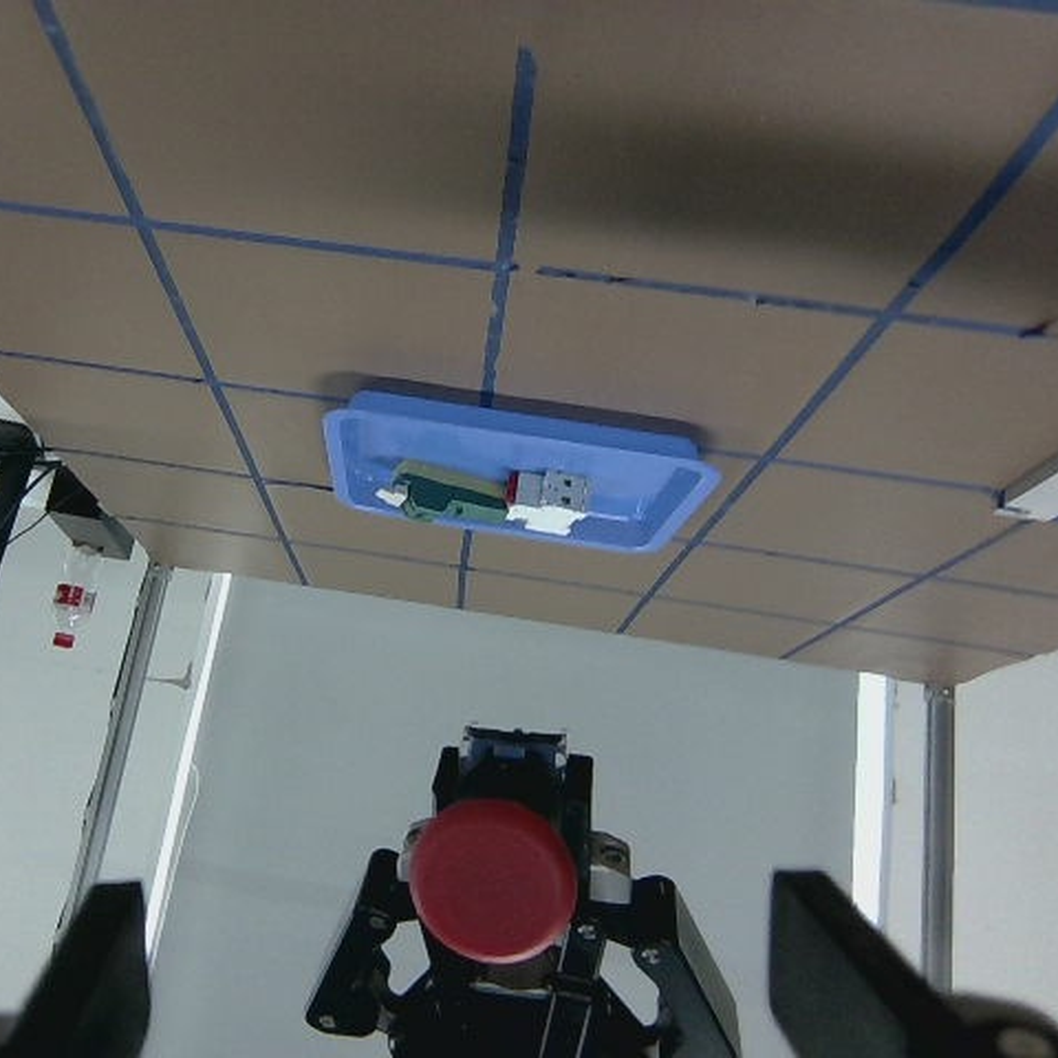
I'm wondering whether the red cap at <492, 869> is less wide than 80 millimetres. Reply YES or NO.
YES
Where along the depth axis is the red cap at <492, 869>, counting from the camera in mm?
267 millimetres
